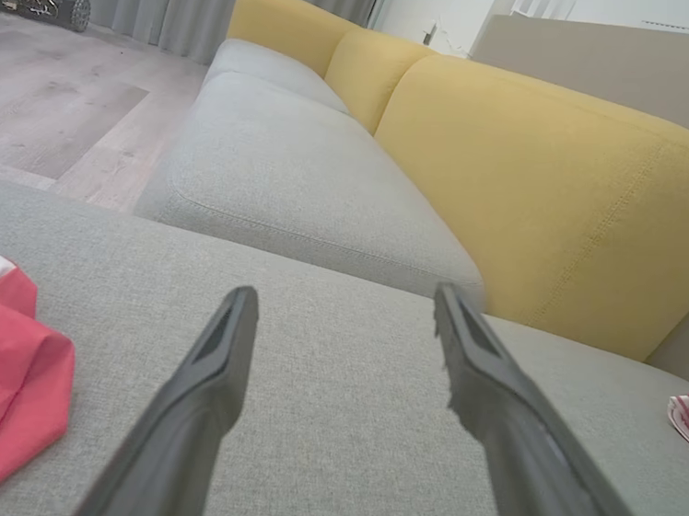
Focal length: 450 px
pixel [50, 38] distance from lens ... 2339mm
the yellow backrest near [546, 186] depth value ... 766mm
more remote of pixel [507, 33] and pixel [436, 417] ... pixel [507, 33]
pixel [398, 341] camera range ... 391mm
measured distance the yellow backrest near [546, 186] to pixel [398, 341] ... 517mm
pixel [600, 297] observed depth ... 712mm
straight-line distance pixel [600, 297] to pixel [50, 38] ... 2837mm
